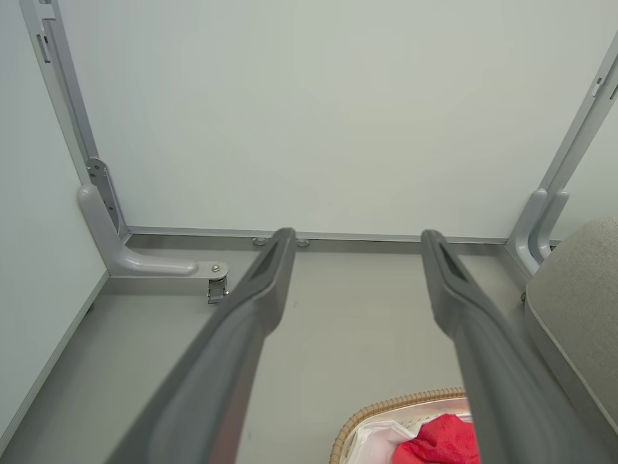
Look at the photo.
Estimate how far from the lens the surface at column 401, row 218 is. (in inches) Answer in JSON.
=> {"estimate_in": 31.4}
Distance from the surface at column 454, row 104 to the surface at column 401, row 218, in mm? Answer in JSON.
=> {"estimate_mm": 291}
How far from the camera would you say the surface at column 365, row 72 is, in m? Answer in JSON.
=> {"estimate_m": 0.604}
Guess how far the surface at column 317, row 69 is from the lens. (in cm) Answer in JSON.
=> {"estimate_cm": 60.5}
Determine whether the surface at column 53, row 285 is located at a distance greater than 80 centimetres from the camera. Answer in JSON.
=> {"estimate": false}
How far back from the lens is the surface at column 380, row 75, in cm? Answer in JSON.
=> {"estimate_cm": 60.7}
